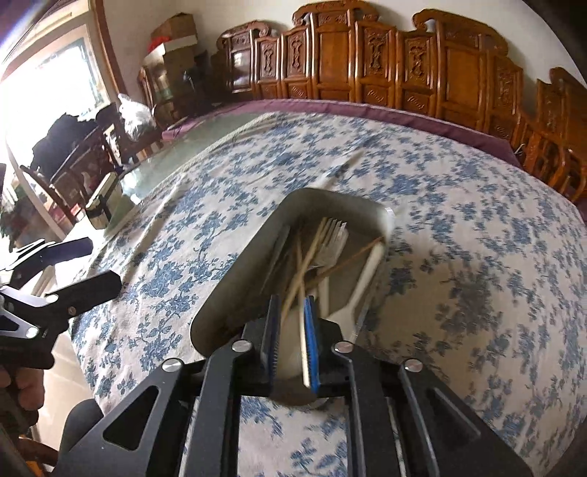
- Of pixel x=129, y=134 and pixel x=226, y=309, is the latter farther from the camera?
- nope
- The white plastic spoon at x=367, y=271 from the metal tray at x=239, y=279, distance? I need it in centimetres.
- roughly 13.0 cm
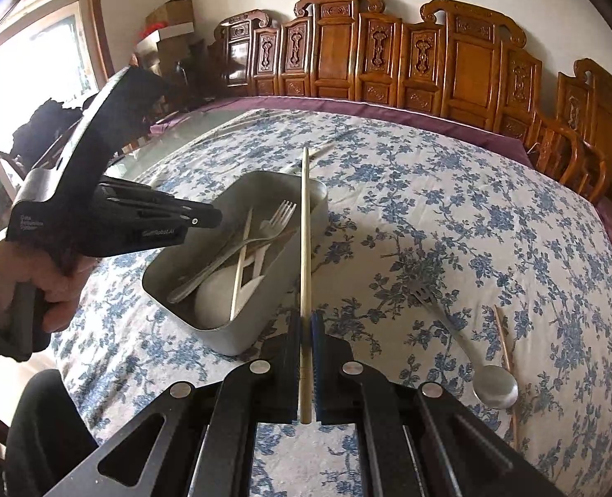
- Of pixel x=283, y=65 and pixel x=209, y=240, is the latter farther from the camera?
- nope
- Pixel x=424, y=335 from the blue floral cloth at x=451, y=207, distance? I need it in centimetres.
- roughly 20.8 cm
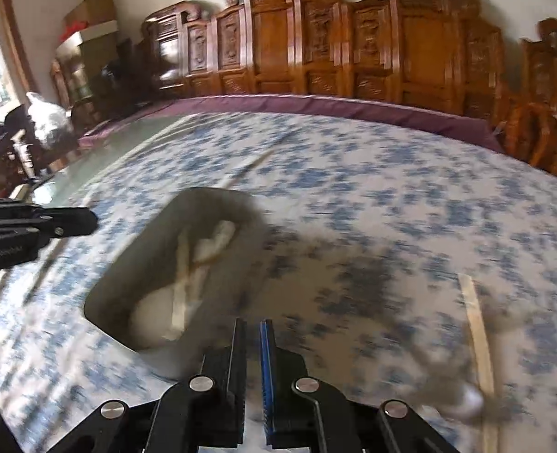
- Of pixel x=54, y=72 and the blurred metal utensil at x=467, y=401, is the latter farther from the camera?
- nope
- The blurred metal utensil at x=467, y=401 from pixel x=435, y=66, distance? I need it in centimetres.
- roughly 120.6 cm
